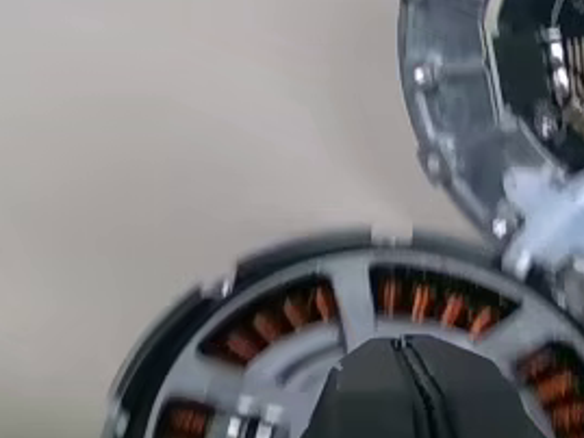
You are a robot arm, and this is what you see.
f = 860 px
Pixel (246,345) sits 0.15 meters from the camera.
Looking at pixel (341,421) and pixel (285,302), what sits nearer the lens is pixel (341,421).
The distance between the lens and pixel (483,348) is 0.15 meters.
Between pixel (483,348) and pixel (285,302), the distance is 0.04 meters.
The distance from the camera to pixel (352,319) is 0.15 meters.
